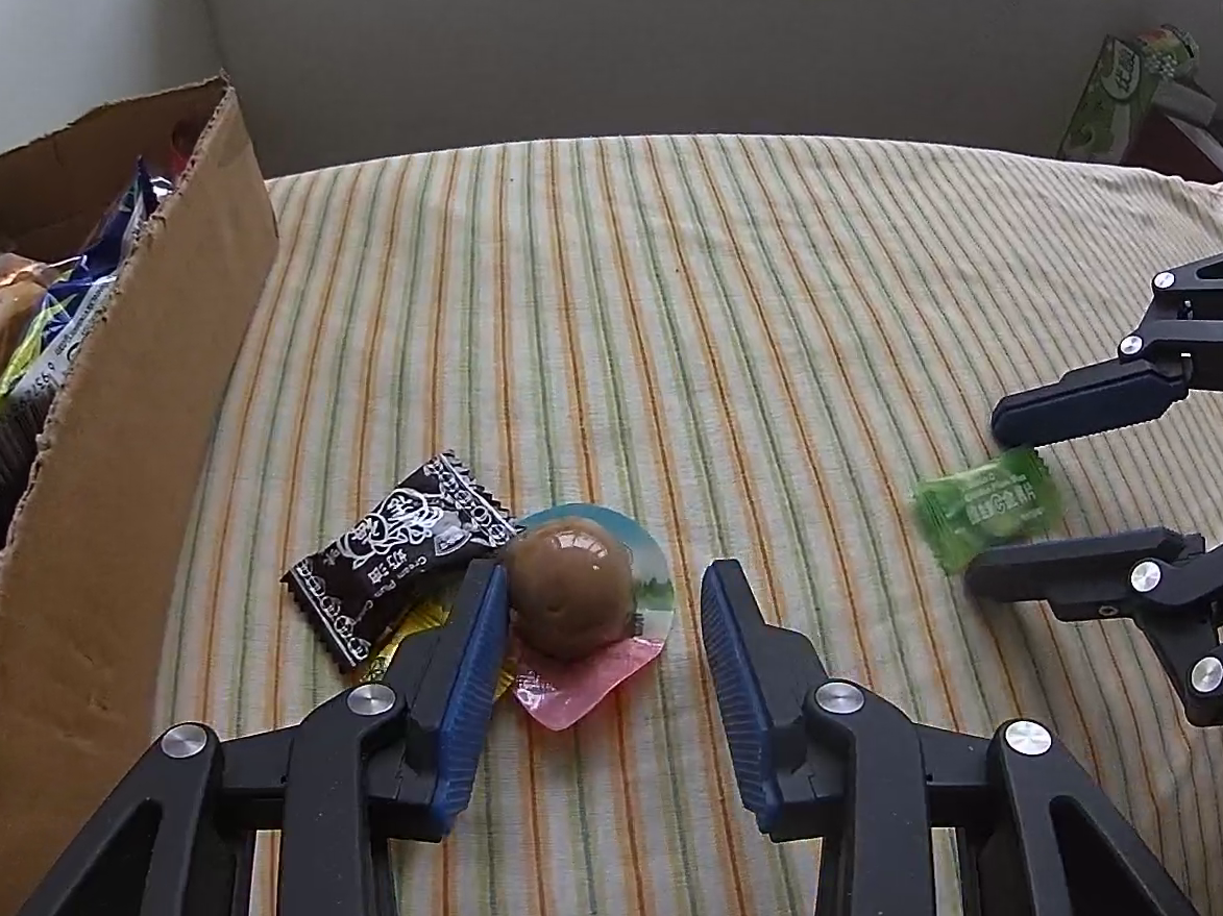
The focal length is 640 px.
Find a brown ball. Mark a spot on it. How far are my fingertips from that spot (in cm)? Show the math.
Where the fingertips would meet: at (603, 577), depth ≈ 13.1 cm
Brown ball: at (567, 568), depth ≈ 11.6 cm
Forward = object depth - fingertip depth = 11.6 - 13.1 = -1.5 cm
Right of the fingertips ≈ -0.7 cm
Down from the fingertips ≈ -0.5 cm
Distance = √(forward² + right² + down²) = √((-1.5)² + (-0.7)² + (-0.5)²) = 1.7 cm
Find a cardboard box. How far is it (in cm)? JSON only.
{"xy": [87, 568], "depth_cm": 8.8}
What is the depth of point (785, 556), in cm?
14.0
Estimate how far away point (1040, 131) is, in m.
0.716
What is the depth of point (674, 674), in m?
0.123
